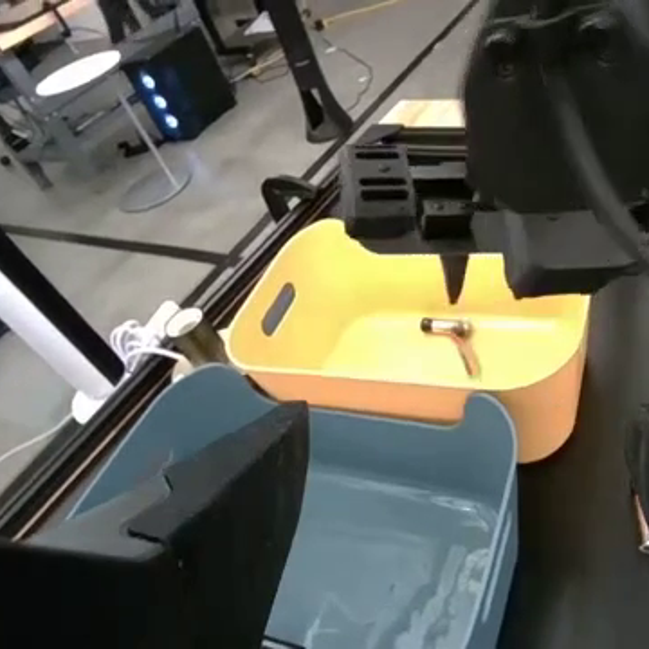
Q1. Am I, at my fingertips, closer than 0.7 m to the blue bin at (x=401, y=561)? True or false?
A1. true

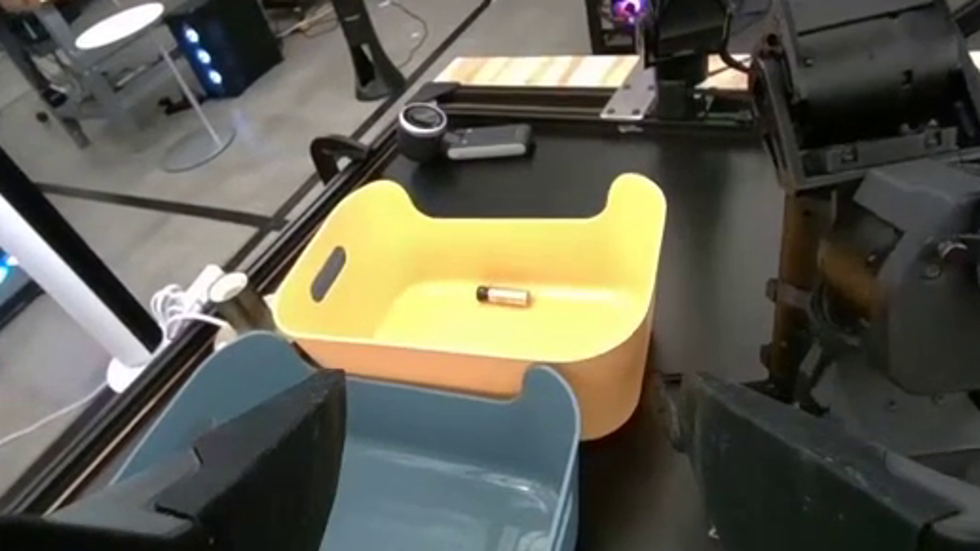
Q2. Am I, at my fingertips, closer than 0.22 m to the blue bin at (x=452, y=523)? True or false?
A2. false

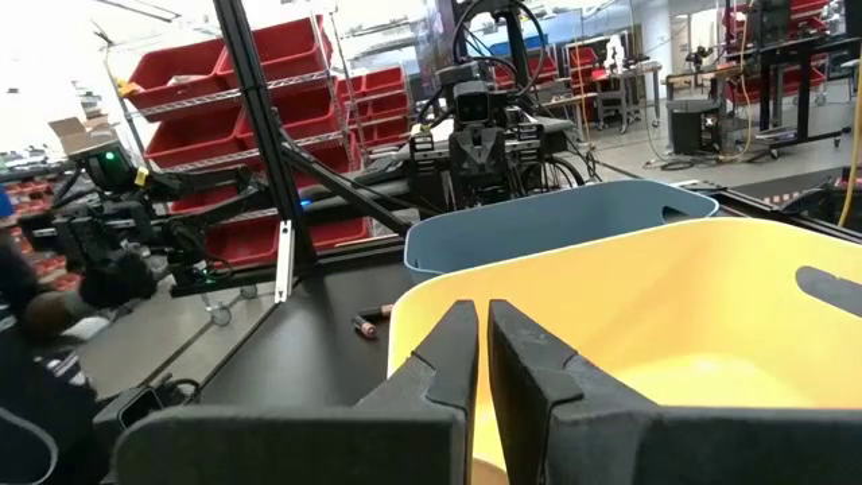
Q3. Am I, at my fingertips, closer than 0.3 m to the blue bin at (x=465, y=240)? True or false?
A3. false

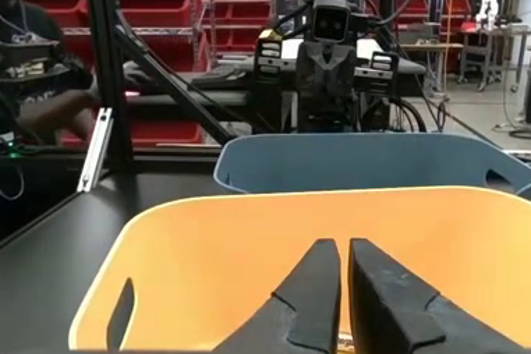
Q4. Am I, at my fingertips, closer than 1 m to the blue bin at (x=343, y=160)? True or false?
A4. true

